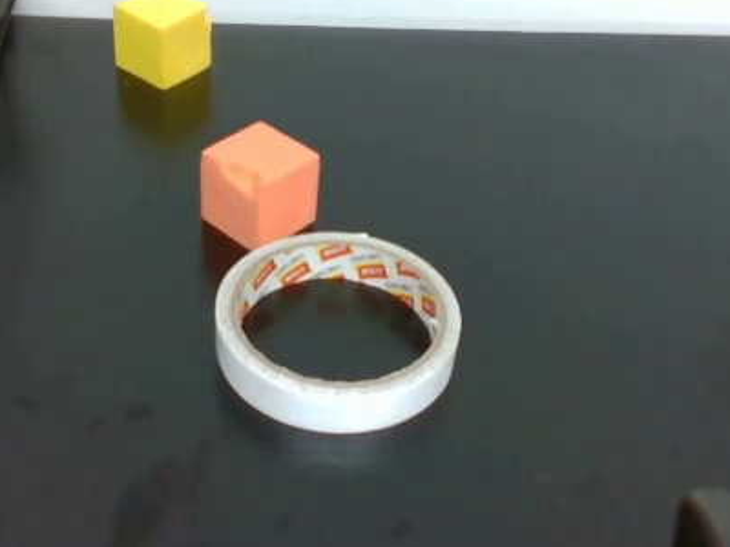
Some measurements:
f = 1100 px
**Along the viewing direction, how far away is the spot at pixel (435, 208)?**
51.9cm.

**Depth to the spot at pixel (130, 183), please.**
51.1cm.

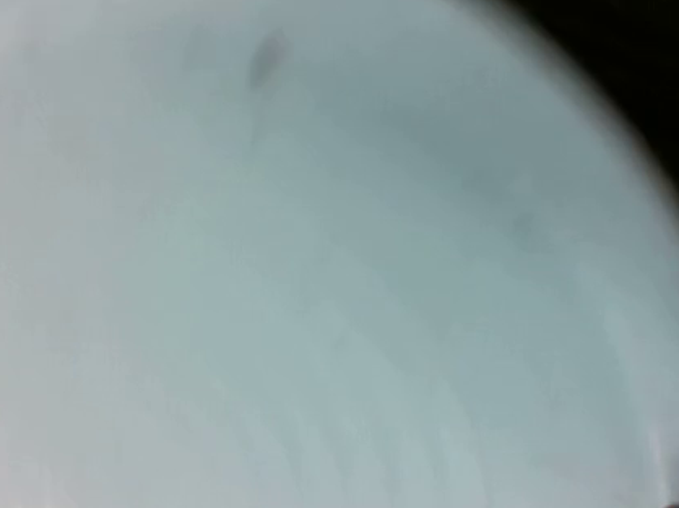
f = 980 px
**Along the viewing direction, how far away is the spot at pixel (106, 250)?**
15.5cm.

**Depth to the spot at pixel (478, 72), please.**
13.3cm.

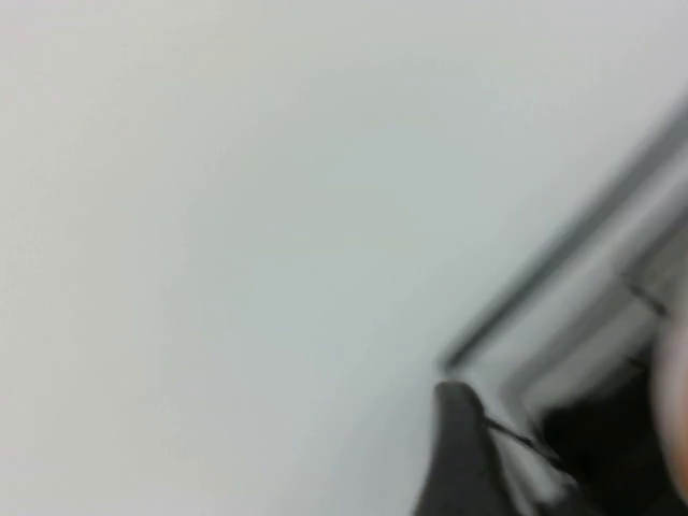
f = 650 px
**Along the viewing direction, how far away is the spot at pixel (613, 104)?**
30.9cm.

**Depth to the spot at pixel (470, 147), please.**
30.1cm.

